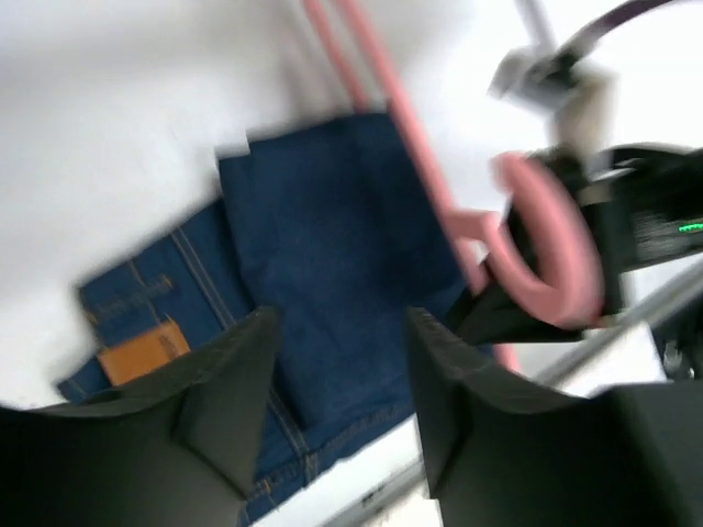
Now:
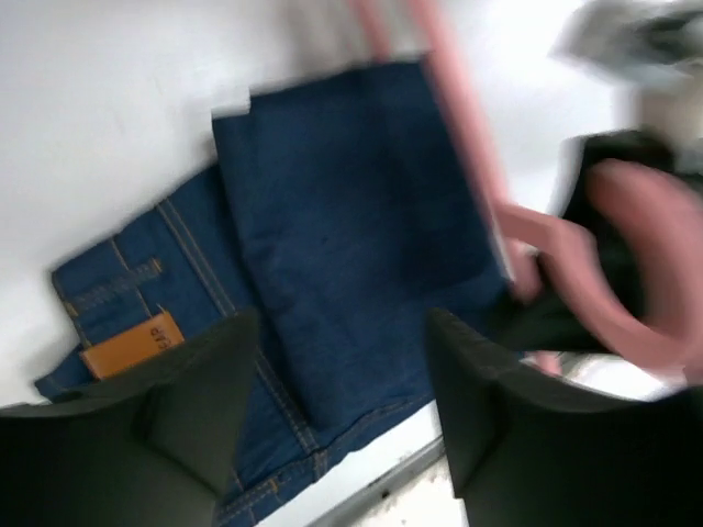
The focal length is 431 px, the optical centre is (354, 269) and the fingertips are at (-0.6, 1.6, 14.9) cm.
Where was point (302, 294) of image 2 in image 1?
[293, 305]
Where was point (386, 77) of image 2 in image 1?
[362, 122]
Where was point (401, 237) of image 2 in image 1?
[380, 255]
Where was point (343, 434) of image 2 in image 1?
[332, 439]
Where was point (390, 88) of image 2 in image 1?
[366, 131]
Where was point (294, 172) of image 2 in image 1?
[286, 201]
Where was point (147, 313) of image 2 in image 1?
[158, 322]
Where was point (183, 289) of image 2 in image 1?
[189, 302]
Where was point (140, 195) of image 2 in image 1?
[156, 224]
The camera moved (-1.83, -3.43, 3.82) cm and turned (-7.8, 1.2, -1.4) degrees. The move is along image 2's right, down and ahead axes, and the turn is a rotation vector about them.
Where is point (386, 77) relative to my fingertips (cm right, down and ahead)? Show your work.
In image 1: (362, 122)
Lens distortion: small
Corrected for the turn = (362, 122) rotated by (7.8, -1.2, 1.4) degrees = (358, 53)
Disparity in x = 358 - 386 = -28 px
Pixels from centre = 358 - 354 = 4 px
Depth = (focal length * move right - pixels from centre * move ahead) / disparity = (431 * (-1.83) - 4 * 3.82) / (-28) = (-788.73 - 15.28) / (-28) = -804.01 / (-28) = 28.7 cm
Right of the camera = (x - centre x) * depth / focal length = (386 - 354) * 28.7 / 431 = 2.1 cm
Down from the camera = (y - centre y) * depth / focal length = (77 - 269) * 28.7 / 431 = -12.8 cm
Offset = (right, down, depth) - fingertips = (2.1, -12.8, 28.7) - (-0.6, 1.6, 14.9) = (2.7, -14.4, 13.8) cm
Between the fingers? no
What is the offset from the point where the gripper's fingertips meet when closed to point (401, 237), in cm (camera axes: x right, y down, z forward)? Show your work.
In image 1: (380, 255)
Lens distortion: small
Corrected for the turn = (380, 255) rotated by (7.8, -1.2, 1.4) degrees = (372, 196)
Disparity in y = 196 - 237 = -41 px
Pixels from centre = 196 - 269 = -73 px
Depth = (focal length * move down - pixels from centre * move ahead) / disparity = (431 * (-3.43) - (-73) * 3.82) / (-41) = (-1478.33 - (-278.86)) / (-41) = -1199.47 / (-41) = 29.3 cm
Right of the camera = (x - centre x) * depth / focal length = (401 - 354) * 29.3 / 431 = 3.2 cm
Down from the camera = (y - centre y) * depth / focal length = (237 - 269) * 29.3 / 431 = -2.2 cm
Offset = (right, down, depth) - fingertips = (3.2, -2.2, 29.3) - (-0.6, 1.6, 14.9) = (3.8, -3.8, 14.4) cm
Between the fingers? no
